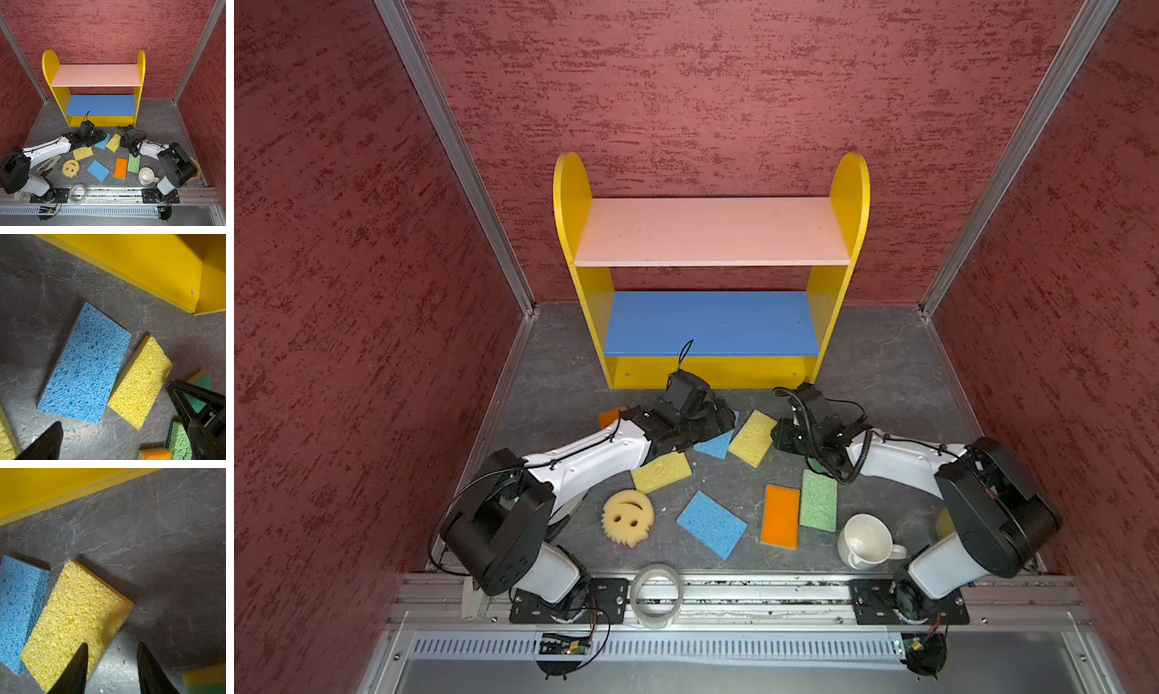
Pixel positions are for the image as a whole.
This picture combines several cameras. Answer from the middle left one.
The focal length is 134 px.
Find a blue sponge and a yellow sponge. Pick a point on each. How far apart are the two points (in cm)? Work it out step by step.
Blue sponge: at (86, 365), depth ≈ 16.0 cm
Yellow sponge: at (139, 381), depth ≈ 20.9 cm
Gap across the image ≈ 7.4 cm
Depth gap = 20.9 - 16.0 = 4.9 cm
Total distance = sqrt(gap across the image^2 + depth gap^2) = sqrt(7.4^2 + 4.9^2) = 8.9 cm
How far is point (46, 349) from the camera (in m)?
0.147
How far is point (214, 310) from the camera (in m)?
0.274
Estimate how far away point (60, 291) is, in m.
0.153
